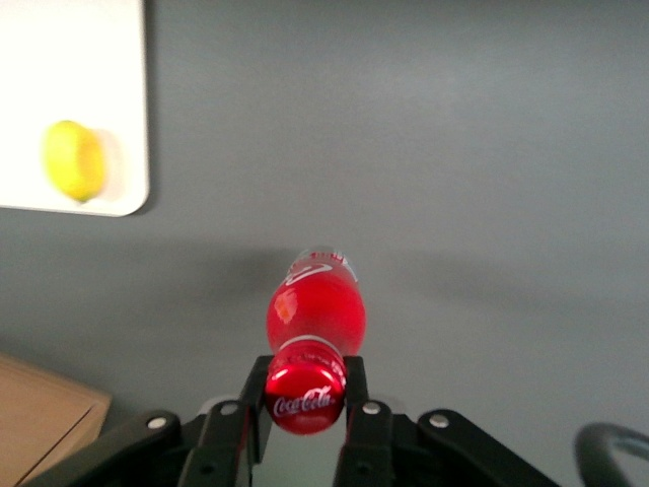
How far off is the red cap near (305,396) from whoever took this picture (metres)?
about 0.124 metres

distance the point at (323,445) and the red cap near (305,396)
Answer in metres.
about 0.457 metres

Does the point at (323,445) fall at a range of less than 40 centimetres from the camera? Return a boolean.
false

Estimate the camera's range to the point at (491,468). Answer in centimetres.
about 8.3 centimetres

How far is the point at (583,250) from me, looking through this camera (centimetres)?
about 46.0 centimetres

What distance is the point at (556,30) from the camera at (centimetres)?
about 40.2 centimetres

